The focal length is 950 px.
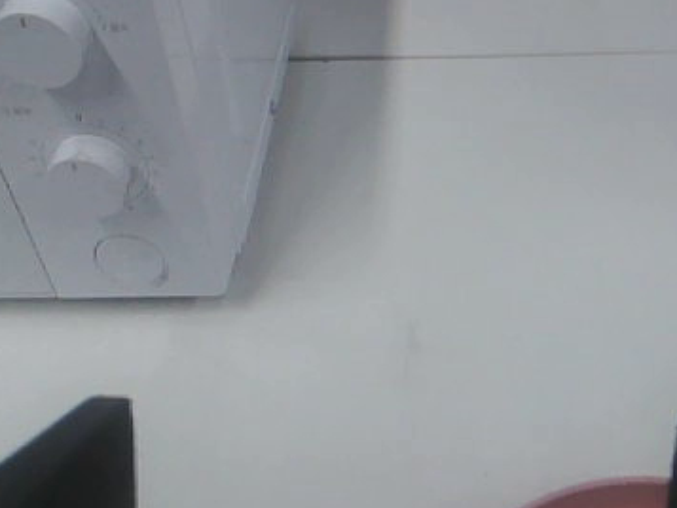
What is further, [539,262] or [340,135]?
[340,135]

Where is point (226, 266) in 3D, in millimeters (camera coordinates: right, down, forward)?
(-58, 6, 501)

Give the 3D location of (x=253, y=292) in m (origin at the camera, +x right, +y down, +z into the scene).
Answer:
(-0.047, 0.021, 0.528)

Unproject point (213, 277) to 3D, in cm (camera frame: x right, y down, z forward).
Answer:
(-6.5, 1.2, 50.1)

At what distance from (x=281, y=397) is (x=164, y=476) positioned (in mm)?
66

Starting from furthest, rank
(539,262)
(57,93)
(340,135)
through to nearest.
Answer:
(340,135) > (539,262) > (57,93)

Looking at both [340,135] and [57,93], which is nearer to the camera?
[57,93]

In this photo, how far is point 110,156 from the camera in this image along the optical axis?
435 mm

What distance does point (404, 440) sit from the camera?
0.450m

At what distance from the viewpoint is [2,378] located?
0.506 metres

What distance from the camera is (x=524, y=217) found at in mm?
545

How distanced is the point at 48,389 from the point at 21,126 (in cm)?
13.9

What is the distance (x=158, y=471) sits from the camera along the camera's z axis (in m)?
0.455

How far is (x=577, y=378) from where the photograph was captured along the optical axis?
0.463 metres

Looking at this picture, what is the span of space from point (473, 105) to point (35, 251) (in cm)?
29.1

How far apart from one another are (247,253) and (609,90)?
0.267m

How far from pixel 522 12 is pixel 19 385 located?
0.433 metres

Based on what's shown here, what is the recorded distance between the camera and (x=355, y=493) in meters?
0.433

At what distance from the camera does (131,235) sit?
48.2cm

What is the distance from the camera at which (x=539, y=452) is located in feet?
1.433

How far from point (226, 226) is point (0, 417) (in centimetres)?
14.4

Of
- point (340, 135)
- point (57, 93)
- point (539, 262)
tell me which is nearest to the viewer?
point (57, 93)

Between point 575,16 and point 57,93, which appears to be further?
point 575,16
